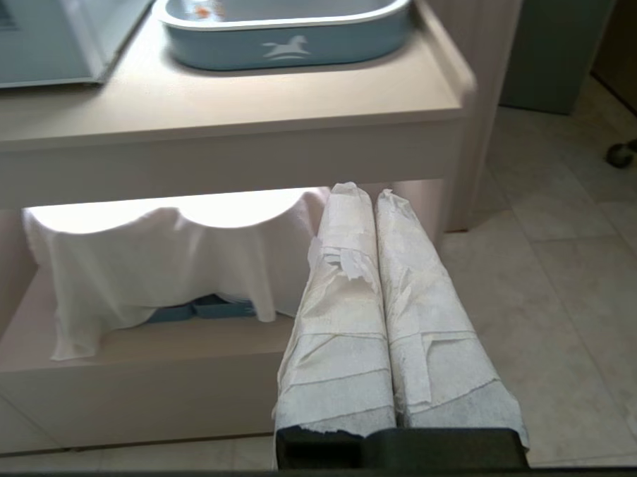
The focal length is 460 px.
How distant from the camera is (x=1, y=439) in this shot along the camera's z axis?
1.07 meters

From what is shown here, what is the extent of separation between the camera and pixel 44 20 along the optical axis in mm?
512

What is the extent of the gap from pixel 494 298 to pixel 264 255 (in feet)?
2.92

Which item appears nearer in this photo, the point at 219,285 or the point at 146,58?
the point at 146,58

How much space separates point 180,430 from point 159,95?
2.705 ft

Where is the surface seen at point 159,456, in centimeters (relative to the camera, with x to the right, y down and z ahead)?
(-38.6, 53.0, 112.3)

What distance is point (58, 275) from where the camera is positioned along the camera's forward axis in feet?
2.67

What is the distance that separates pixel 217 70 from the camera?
59.5 cm

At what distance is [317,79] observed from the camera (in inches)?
22.17

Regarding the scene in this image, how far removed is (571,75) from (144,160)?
2.01 m

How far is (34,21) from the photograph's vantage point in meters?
0.51

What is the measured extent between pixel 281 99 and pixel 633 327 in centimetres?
129.4

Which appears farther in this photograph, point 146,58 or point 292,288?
point 292,288

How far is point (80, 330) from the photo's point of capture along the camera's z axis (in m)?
0.87

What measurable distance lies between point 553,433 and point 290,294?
78.7 centimetres

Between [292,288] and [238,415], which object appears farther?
[238,415]

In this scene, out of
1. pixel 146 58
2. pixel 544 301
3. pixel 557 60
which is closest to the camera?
pixel 146 58

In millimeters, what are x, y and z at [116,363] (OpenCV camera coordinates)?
(-376, 232, 863)

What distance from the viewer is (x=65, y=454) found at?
3.736ft

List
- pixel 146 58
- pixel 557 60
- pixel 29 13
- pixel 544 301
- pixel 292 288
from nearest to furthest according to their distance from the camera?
pixel 29 13 < pixel 146 58 < pixel 292 288 < pixel 544 301 < pixel 557 60

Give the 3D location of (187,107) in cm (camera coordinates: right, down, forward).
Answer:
(-15.1, -15.2, 53.4)

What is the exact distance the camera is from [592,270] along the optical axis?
143.9 centimetres

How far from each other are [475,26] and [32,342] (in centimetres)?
120.8
